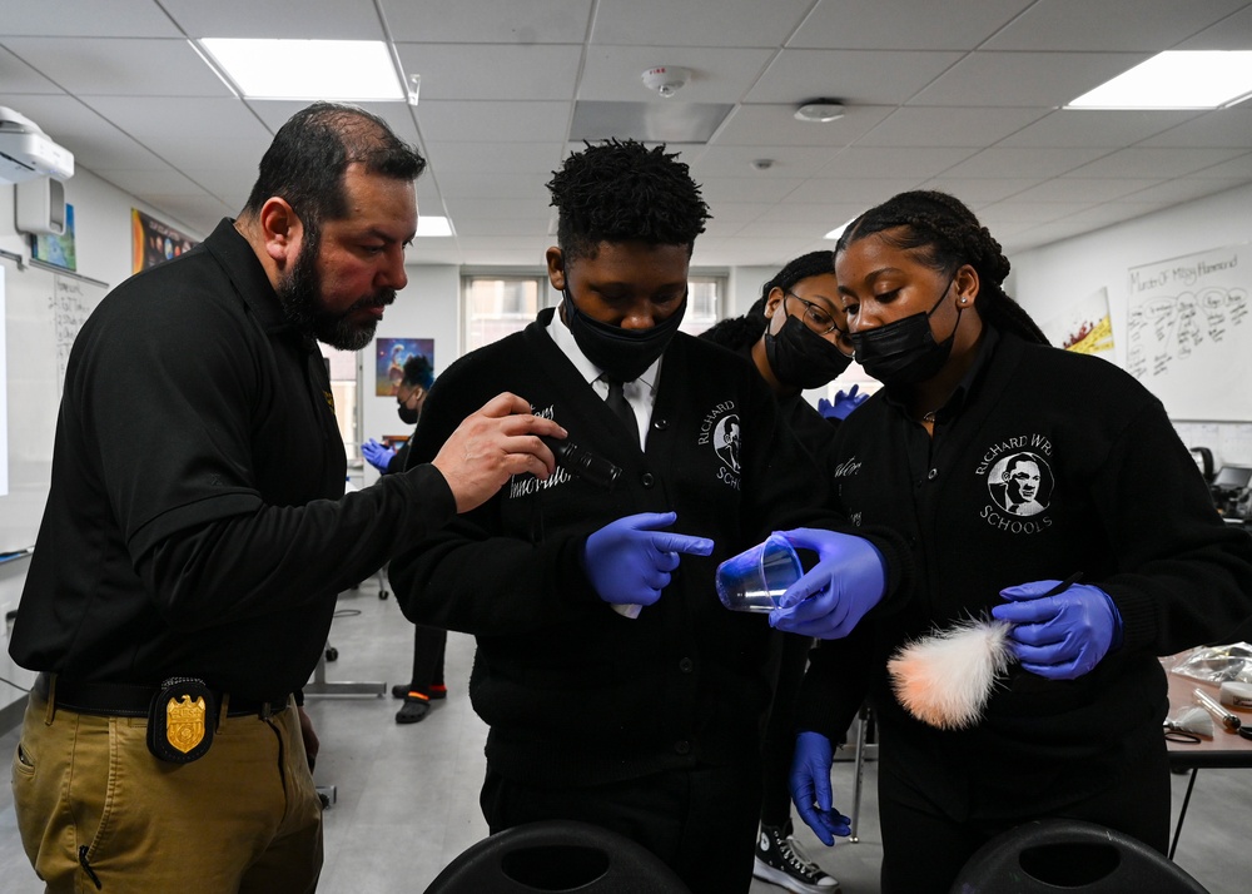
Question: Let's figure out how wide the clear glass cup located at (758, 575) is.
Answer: 8.9 cm

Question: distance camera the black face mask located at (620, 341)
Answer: 124.4 cm

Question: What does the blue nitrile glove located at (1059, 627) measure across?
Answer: 9.4 cm

